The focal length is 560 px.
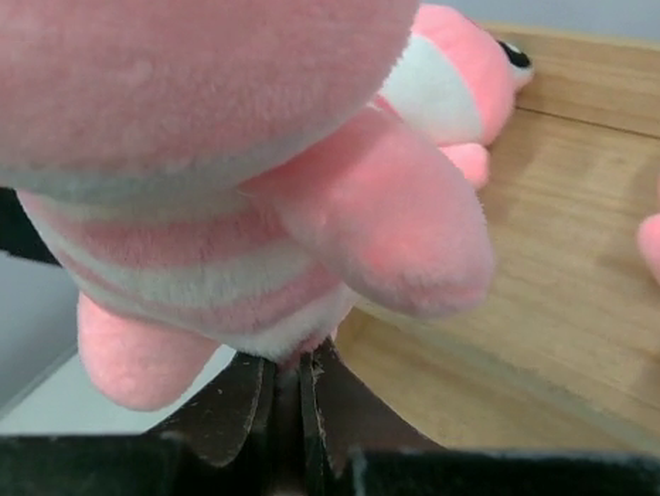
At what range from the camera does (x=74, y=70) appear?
0.065m

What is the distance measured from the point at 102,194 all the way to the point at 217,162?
18 mm

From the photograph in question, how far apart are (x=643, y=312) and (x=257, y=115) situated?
0.816 feet

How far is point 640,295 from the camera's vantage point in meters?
0.268

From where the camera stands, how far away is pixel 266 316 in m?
0.105

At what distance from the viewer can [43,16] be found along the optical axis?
0.061 m

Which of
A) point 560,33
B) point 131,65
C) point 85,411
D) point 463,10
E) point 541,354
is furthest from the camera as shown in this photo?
point 85,411

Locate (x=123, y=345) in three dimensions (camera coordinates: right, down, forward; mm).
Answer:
(-48, 22, 126)

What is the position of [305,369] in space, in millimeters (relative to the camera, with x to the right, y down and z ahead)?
(-5, 23, 104)

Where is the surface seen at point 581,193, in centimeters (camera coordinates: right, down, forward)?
(14.3, -3.1, 32.0)

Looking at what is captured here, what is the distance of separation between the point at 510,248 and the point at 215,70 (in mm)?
259

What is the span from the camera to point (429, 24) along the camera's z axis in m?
0.297

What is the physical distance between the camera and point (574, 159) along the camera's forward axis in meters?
0.340

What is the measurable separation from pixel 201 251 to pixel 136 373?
5.0 centimetres

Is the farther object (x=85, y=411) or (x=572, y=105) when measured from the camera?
(x=85, y=411)

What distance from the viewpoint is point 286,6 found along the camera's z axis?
0.226 feet

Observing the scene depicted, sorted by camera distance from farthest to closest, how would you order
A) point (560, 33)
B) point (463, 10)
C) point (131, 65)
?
point (463, 10) > point (560, 33) > point (131, 65)

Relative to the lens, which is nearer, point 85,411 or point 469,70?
point 469,70

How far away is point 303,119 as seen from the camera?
0.077 meters

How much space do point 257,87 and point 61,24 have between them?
0.024m

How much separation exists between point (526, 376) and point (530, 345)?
0.61 inches

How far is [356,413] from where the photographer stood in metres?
0.084

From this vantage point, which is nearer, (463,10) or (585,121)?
(585,121)
